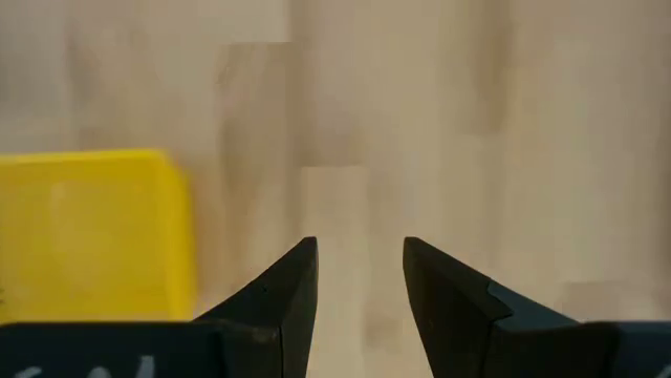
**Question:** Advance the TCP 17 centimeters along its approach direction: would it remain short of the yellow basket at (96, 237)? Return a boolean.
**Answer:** false

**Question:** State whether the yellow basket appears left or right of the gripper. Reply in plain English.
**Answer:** The yellow basket lies to the gripper's left.

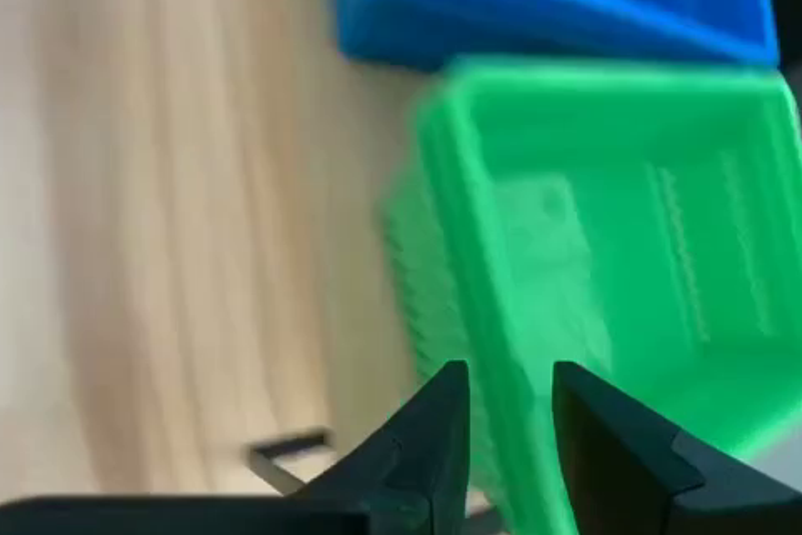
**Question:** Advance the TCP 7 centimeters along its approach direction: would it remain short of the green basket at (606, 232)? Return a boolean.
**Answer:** true

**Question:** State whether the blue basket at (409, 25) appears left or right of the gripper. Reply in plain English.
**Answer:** The blue basket at (409, 25) lies to the gripper's left.

